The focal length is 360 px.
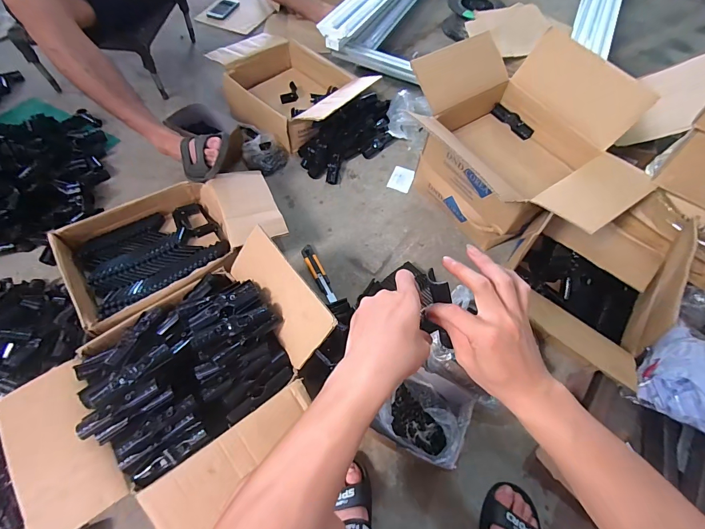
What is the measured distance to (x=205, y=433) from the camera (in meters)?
0.608

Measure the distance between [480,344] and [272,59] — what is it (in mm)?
1198

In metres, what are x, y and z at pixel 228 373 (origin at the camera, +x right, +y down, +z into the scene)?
(-0.221, 0.195, 0.642)

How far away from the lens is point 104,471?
56.5 cm

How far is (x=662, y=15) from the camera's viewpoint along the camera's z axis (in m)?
1.605

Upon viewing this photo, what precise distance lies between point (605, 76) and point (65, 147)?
1.450 metres

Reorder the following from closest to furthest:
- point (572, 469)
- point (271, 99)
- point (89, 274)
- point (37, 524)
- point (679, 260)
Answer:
point (572, 469) < point (37, 524) < point (679, 260) < point (89, 274) < point (271, 99)

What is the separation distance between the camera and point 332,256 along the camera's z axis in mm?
957

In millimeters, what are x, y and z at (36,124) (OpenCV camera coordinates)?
(-934, -413, 1062)

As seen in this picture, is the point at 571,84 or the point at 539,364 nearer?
the point at 539,364

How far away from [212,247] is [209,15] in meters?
1.188

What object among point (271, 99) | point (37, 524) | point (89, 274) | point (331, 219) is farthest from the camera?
point (271, 99)

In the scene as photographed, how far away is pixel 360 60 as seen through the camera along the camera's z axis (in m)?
1.228

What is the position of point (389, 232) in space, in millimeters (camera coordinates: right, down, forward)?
(103, -90, 1006)

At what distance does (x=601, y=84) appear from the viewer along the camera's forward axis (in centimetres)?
79.6

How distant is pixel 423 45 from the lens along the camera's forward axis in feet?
4.834

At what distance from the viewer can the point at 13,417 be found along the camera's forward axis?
593 millimetres

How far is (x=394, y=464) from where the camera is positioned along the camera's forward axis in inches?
28.54

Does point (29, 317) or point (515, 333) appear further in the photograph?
point (29, 317)

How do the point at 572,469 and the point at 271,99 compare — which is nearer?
the point at 572,469

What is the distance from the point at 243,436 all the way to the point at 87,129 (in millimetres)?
1085

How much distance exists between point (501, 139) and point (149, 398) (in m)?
1.006

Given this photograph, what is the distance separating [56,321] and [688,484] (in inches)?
51.96
